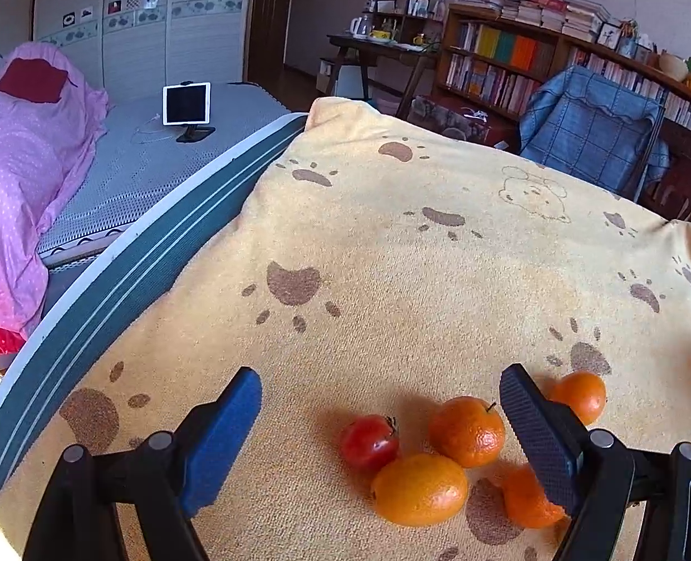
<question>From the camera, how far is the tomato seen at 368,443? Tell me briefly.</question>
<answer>The camera is 150 millimeters from the tomato seen at 368,443.</answer>
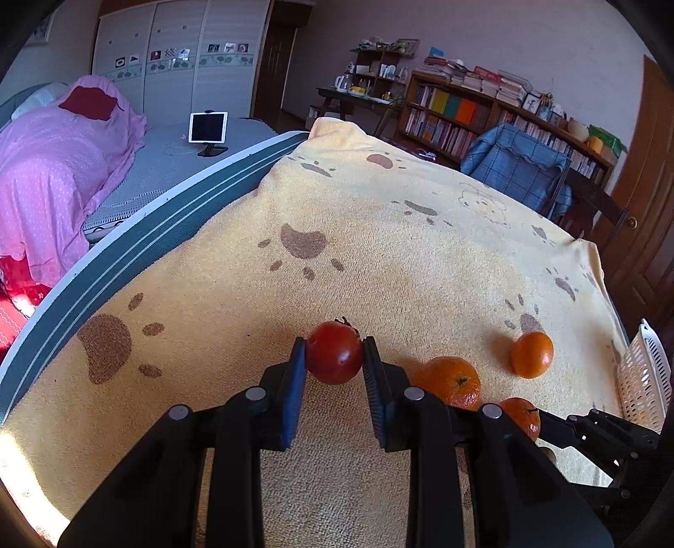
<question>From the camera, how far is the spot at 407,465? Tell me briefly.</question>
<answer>The camera is 108 millimeters from the spot at 407,465.</answer>
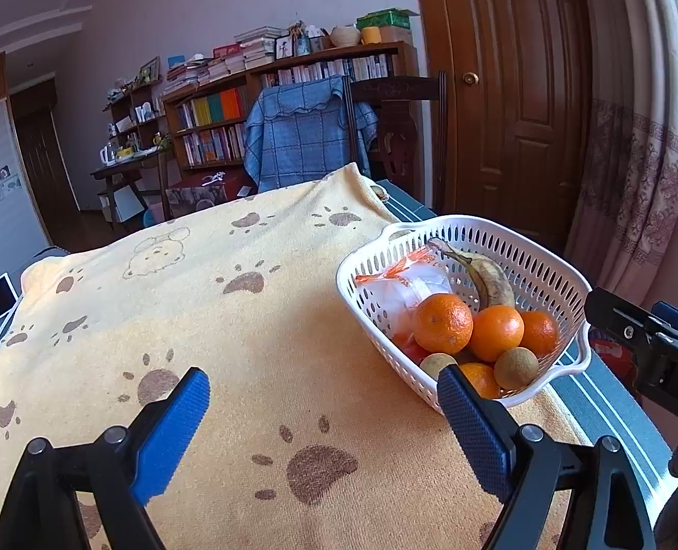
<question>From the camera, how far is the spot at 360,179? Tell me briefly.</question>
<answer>The camera is 478 millimeters from the spot at 360,179.</answer>
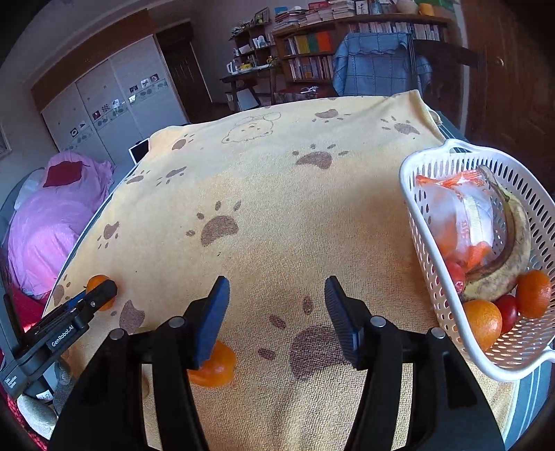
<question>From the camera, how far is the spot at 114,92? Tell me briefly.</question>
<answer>The camera is 2198 millimeters from the spot at 114,92.</answer>
